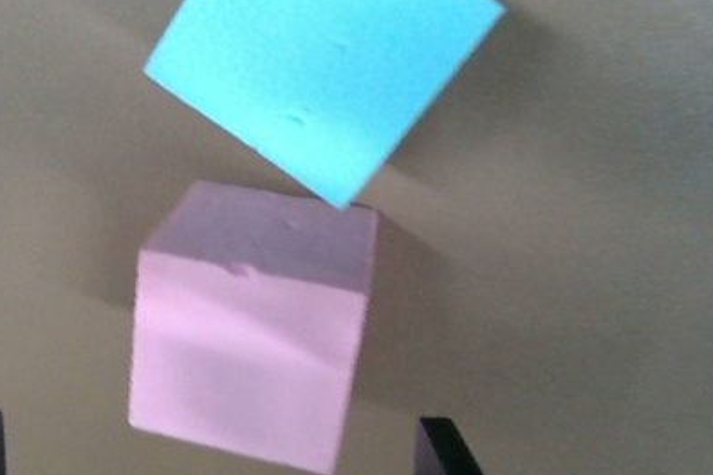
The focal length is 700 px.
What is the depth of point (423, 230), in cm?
23.1
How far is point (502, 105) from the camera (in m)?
0.213
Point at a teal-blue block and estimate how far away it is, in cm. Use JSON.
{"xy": [318, 31], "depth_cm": 15.7}
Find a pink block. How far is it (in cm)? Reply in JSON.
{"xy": [255, 279], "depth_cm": 18.5}
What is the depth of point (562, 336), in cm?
23.4
